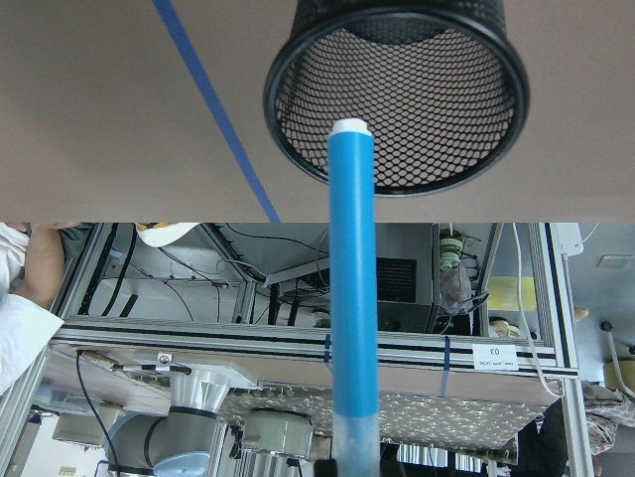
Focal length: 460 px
depth offset the spot at (268, 418) relative to the spot at (555, 258): 63.2 centimeters.
camera depth of the blue pen located at (352, 298): 13.9 centimeters.
camera depth of the spot at (613, 102): 27.4 centimeters.
the spot at (284, 130) range from camera: 19.3 centimeters.
foreground pick, the spot at (155, 103) vs the spot at (351, 293): The spot at (351, 293).
depth reading for the spot at (253, 48): 26.7 centimeters.
straight-line distance the spot at (351, 293) to the spot at (555, 258): 99.5 centimeters.
